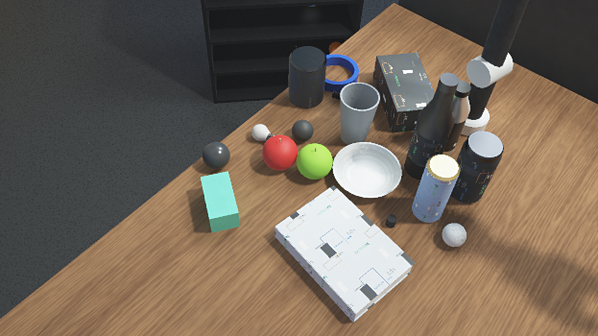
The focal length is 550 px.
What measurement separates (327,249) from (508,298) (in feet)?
0.978

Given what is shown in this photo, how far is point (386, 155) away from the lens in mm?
1031

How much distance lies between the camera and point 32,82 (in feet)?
8.062

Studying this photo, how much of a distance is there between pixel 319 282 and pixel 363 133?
0.302 m

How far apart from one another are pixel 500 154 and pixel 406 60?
327 millimetres

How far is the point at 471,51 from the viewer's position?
4.084ft

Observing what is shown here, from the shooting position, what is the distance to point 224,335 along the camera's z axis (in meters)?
0.840

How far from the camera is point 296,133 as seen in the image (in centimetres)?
104.3

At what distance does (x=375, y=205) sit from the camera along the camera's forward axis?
0.986m

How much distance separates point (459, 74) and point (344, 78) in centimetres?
25.6

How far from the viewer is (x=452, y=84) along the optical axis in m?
0.850

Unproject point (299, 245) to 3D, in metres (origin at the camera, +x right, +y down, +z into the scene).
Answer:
(0.002, 0.125, 0.896)

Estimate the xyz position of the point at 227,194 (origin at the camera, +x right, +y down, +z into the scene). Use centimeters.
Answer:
(-12.1, 4.5, 93.8)

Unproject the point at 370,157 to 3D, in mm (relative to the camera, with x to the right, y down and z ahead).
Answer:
(135, -19, 1041)

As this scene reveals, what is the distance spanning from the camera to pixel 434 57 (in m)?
1.229

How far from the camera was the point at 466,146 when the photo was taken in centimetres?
90.5

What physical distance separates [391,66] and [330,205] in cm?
34.9
